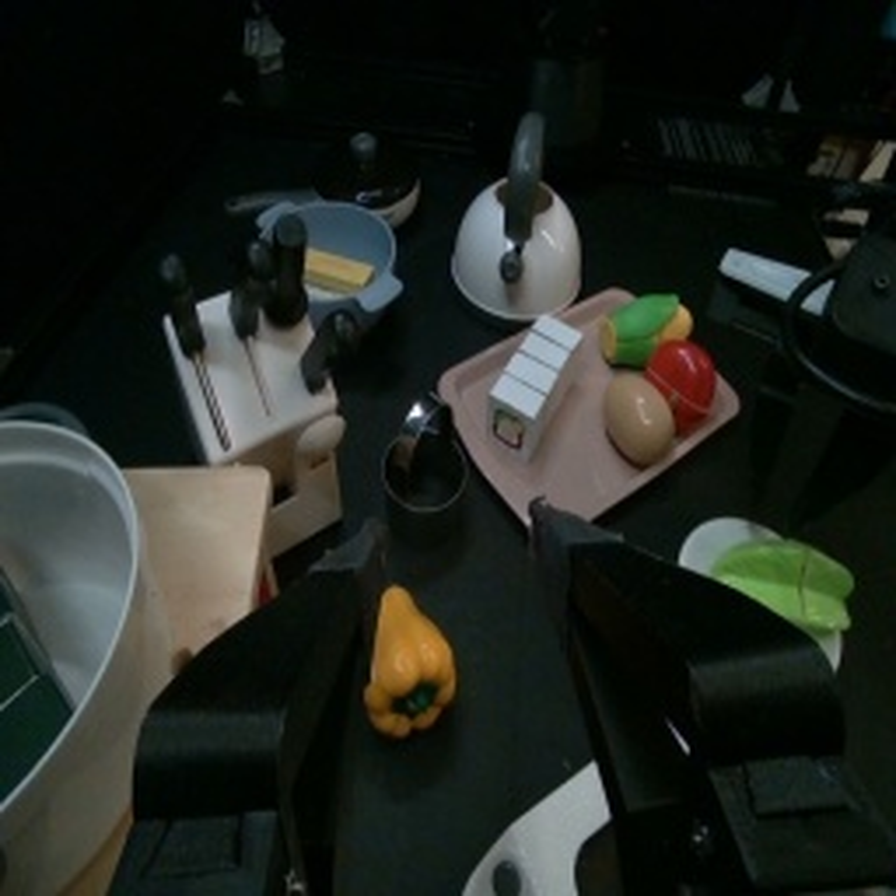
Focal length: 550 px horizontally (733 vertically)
> At which pixel can you see the pink tray, and how far away, in mm? If it isn't there, say none.
column 561, row 456, 417mm
> If I'm looking through this camera, how far away is the small orange pepper, in mm? A rough figure will do. If it isn't there, say none.
278
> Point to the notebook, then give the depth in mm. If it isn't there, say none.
none
> please estimate depth for the white kettle
In mm, please. A rough figure will do. If it isn't there, say none.
465
